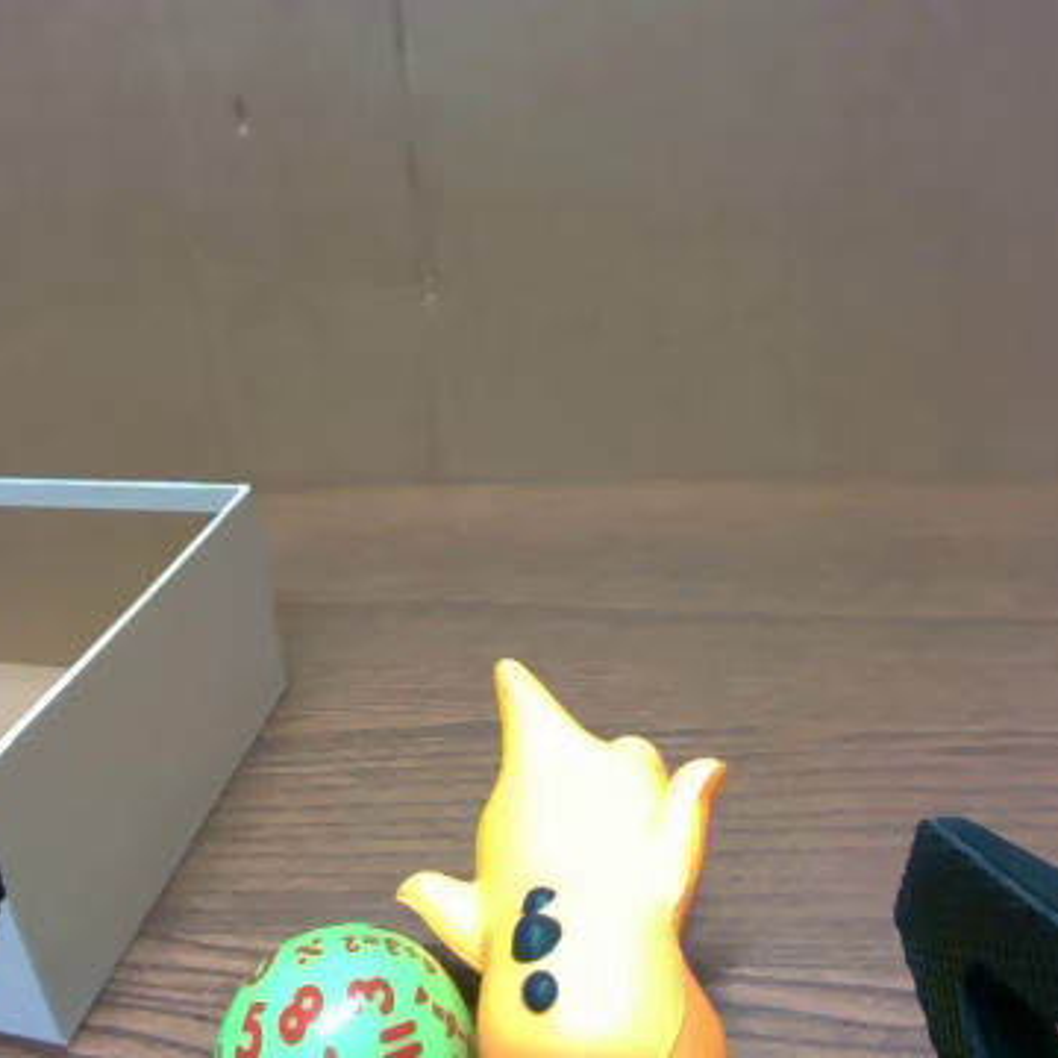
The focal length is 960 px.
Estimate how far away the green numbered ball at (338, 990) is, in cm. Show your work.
Actual size ~ 5.2 cm
Endpoints: (239, 990), (454, 990)
Apparent size = 454 - 239 = 215 px
Distance from the camera = focal length * actual size / apparent size = 960 * 5.2 / 215 = 23.2 cm
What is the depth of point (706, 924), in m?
0.308
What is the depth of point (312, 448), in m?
0.648
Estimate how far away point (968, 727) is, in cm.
38.3
